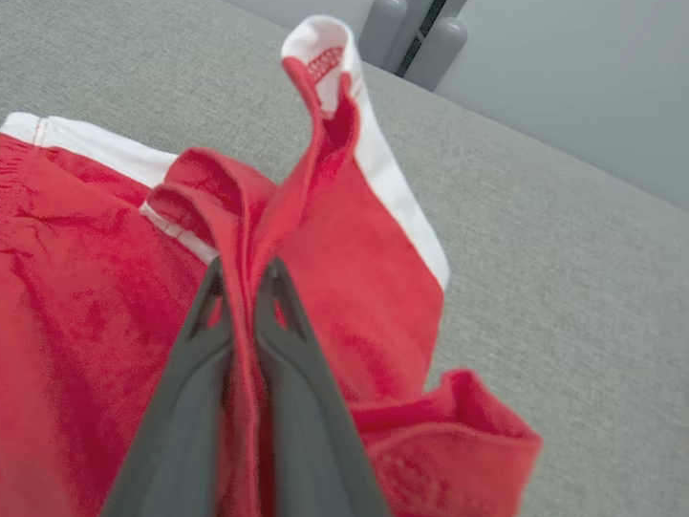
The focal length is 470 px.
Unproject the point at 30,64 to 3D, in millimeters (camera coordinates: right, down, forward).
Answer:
(-166, -104, 217)

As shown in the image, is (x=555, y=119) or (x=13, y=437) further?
(x=555, y=119)

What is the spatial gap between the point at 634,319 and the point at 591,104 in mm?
367

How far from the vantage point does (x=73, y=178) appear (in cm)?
15.0

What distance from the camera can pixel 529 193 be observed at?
0.279m

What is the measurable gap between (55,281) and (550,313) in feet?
0.710

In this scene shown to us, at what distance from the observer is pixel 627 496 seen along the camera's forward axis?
8.39 inches

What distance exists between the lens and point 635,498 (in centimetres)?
21.4

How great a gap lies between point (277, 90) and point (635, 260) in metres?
0.215

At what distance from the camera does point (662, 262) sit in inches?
11.25

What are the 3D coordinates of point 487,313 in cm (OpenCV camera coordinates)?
(6.4, 2.5, 23.1)

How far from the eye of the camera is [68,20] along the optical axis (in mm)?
241

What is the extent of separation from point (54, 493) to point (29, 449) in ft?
0.048

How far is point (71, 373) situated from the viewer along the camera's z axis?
0.129 metres

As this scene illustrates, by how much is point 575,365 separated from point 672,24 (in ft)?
1.261

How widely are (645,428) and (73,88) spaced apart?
12.43 inches

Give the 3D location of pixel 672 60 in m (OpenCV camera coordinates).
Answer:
(0.301, -0.185, 0.480)

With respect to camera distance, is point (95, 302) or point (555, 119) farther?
point (555, 119)

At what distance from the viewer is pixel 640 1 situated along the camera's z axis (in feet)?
1.464

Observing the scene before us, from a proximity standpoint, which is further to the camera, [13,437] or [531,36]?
[531,36]

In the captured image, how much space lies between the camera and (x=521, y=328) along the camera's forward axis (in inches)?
9.18

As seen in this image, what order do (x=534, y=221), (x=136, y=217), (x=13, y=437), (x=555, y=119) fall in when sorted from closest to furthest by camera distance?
(x=13, y=437) → (x=136, y=217) → (x=534, y=221) → (x=555, y=119)

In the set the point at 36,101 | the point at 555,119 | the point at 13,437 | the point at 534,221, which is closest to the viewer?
the point at 13,437
